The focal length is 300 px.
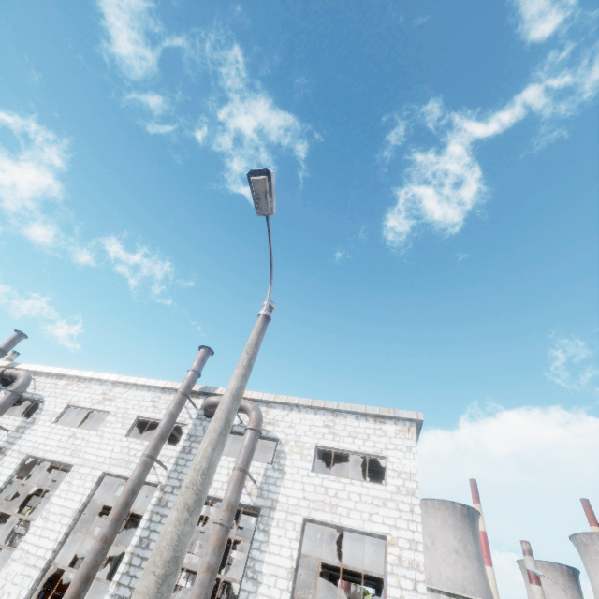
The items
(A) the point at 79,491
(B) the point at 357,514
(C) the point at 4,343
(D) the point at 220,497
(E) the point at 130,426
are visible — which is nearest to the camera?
(B) the point at 357,514

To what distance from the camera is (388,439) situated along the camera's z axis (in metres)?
12.2

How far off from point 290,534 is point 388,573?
3.30 m

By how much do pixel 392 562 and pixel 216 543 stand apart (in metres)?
5.62

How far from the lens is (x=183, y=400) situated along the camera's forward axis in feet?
45.4

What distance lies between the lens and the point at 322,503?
10961 mm

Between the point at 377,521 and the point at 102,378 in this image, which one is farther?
the point at 102,378

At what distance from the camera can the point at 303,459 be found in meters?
12.2

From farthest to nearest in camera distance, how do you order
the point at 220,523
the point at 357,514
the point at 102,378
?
the point at 102,378
the point at 357,514
the point at 220,523

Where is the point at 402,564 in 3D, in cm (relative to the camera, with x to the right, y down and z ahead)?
(326, 835, 943)

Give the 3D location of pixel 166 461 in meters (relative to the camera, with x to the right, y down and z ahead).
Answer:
(-5.76, 7.01, 12.94)

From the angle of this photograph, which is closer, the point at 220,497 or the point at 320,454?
the point at 220,497

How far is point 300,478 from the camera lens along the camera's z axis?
38.3 ft

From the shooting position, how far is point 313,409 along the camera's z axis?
13680mm

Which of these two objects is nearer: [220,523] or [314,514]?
[220,523]

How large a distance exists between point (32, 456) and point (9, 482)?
3.75 feet

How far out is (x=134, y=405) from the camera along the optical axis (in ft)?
50.2

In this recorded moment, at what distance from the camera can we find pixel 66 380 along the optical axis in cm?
1723

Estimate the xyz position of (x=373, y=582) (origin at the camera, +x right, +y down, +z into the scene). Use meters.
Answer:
(5.38, 20.47, 21.66)

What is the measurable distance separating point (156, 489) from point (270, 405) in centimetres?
556

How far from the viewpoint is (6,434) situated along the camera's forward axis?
1517 centimetres

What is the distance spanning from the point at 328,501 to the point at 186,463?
20.1 feet

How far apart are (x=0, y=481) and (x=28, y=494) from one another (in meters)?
25.9
